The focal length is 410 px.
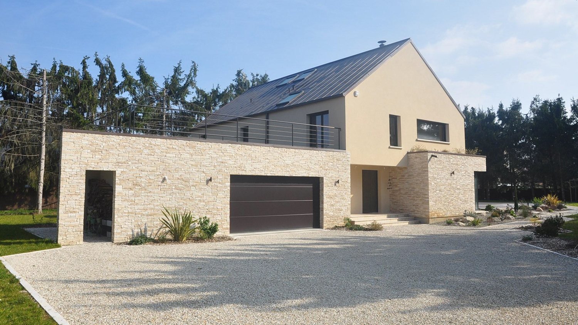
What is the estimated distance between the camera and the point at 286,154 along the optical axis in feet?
50.8

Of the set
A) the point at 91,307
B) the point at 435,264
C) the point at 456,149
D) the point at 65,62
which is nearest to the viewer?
the point at 91,307

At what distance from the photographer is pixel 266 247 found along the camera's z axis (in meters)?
11.4

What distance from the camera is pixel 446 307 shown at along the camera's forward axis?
227 inches

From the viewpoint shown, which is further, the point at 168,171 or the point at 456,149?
the point at 456,149

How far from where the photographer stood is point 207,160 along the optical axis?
13.6m

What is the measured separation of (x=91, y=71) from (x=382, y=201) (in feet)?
76.9

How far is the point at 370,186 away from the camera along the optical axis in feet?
65.6

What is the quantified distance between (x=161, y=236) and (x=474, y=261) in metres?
8.76

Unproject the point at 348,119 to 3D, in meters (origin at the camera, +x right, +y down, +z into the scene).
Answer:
(2.55, -1.81, 17.25)

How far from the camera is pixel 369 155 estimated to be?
18.1 meters

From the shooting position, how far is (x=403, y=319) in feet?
17.3

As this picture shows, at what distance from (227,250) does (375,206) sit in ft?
36.3

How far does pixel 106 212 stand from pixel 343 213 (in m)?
8.96

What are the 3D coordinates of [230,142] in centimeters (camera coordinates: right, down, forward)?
(-204, -70, 1403)

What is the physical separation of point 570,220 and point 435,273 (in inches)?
543

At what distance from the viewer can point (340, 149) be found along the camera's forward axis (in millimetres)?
17125

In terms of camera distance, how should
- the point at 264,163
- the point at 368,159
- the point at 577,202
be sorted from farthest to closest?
1. the point at 577,202
2. the point at 368,159
3. the point at 264,163

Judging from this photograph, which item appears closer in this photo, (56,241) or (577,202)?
(56,241)

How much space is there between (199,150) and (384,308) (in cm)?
915

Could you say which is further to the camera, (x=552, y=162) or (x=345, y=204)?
(x=552, y=162)

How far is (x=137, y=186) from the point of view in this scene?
1221 centimetres

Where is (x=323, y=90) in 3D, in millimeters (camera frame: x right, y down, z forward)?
(1611, -3375, 18922)
